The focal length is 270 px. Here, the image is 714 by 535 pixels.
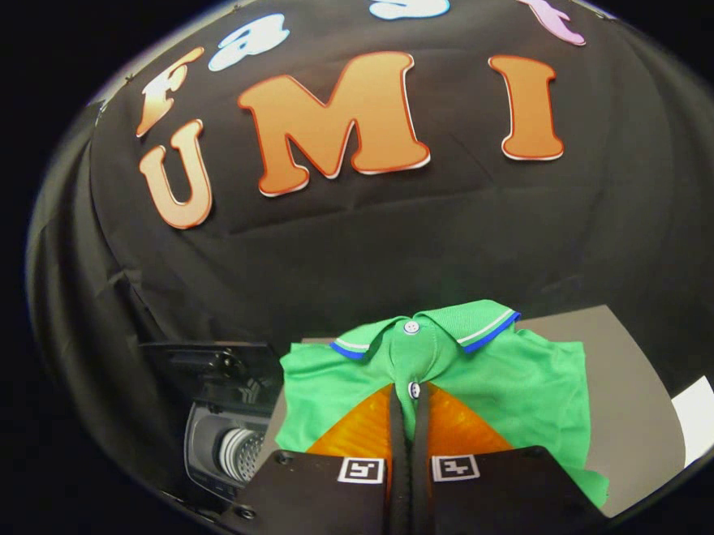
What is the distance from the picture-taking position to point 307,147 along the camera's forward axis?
0.47 m

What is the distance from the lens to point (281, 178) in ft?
1.67

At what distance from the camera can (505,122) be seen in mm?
374

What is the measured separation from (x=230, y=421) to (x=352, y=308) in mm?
429

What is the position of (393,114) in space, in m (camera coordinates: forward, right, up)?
(0.411, 0.051, 0.324)

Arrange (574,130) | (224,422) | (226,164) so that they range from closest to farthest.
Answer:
1. (574,130)
2. (224,422)
3. (226,164)

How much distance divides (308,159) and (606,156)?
64.7cm

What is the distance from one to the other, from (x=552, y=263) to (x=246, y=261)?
2.430 feet

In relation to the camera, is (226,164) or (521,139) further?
(226,164)

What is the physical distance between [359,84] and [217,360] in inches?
23.18

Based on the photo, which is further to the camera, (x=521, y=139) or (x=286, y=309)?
(x=286, y=309)

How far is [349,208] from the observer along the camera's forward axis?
1.715 feet

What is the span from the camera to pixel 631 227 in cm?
39.2

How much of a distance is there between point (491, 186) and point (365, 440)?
515 mm

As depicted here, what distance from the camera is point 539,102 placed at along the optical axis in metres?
0.33

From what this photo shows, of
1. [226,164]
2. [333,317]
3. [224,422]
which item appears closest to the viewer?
[224,422]

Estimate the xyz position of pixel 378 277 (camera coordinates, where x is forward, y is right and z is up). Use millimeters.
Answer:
(591, 47, -26)

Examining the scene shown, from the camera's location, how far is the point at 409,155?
0.45 meters

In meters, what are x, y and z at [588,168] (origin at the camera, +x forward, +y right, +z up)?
(0.368, 0.475, 0.263)

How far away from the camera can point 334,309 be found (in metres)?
0.66

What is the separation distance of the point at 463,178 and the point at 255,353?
1.620 ft

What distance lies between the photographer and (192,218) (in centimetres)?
59.4

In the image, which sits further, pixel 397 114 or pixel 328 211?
pixel 328 211
